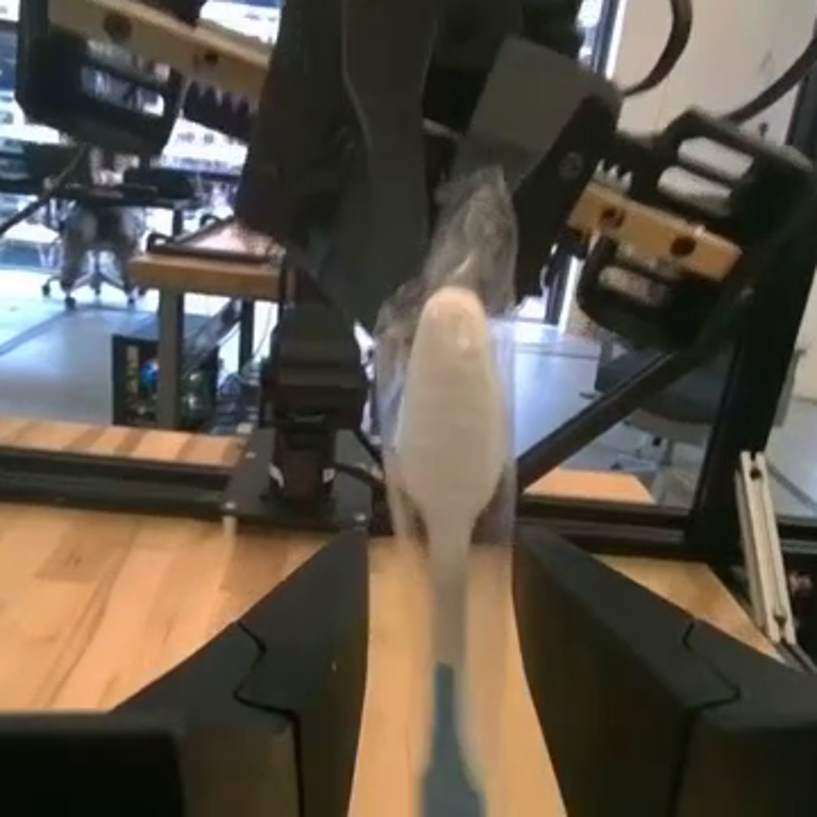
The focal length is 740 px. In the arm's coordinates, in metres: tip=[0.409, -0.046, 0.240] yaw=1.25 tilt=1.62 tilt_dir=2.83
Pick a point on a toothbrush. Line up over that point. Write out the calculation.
Toothbrush: at (443, 432)
Where the gripper would land: (449, 543)
Gap right in the image ≈ -0.004 m
Gap up in the image ≈ -0.010 m (as if seen from straight overhead; perspective puts the point's pixel above the landing spot)
Image right, in the arm's axes = (cos(yaw), sin(yaw)) = (cos(1.25), sin(1.25)) = (0.315, 0.949)
Image up, in the arm's axes = (-sin(yaw), cos(yaw)) = (-0.949, 0.315)
Move = gap right × image right + gap up × image up = -0.004 × (0.315, 0.949) + (-0.010) × (-0.949, 0.315) = (0.008, -0.007) m
Goal = tip + move = (0.409, -0.046) + (0.008, -0.007) = (0.417, -0.053) m
Distance to move = √(0.008² + (-0.007)²) = 0.011 m
Lined up before the move (within 0.02 m)? 0.011 < 0.02, so yes
